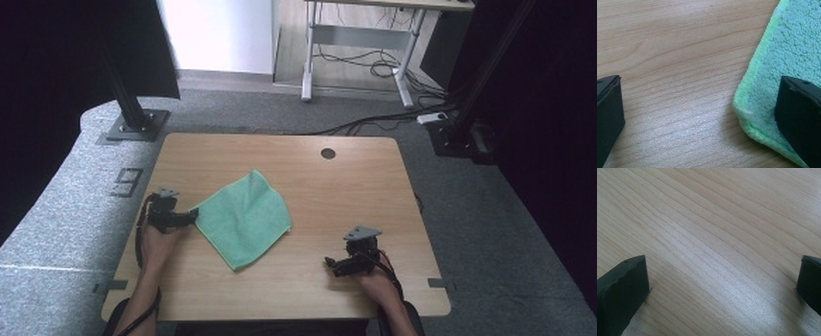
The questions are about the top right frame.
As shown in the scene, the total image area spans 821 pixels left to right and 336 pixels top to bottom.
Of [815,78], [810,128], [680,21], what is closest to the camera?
[810,128]

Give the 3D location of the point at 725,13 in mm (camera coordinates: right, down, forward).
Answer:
(10, -47, 140)

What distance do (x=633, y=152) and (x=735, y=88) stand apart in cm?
6.1

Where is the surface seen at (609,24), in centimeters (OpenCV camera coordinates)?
(-6.3, -3.8, 12.7)

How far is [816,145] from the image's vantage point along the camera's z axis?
0.076m

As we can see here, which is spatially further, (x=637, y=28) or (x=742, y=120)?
(x=637, y=28)

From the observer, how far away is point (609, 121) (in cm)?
7.4

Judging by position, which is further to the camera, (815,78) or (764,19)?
(764,19)

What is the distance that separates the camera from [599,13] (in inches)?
5.11

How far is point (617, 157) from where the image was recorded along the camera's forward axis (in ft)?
0.301

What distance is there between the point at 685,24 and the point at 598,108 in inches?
3.27

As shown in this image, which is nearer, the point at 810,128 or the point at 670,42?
the point at 810,128

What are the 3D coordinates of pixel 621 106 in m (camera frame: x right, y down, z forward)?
(-0.038, 0.010, 0.086)

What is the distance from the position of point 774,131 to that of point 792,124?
10 mm

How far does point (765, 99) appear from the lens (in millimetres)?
103

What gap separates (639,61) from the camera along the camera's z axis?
0.382ft

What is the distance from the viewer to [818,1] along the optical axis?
5.71 inches

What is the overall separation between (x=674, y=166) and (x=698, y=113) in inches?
1.11

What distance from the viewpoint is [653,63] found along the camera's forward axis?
0.117 metres

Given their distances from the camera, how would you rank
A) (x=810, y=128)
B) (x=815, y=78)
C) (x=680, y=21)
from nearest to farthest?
(x=810, y=128) → (x=815, y=78) → (x=680, y=21)

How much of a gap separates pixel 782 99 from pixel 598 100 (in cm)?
7.5

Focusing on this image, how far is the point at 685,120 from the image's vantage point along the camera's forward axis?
4.09 inches

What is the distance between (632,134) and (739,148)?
52 mm
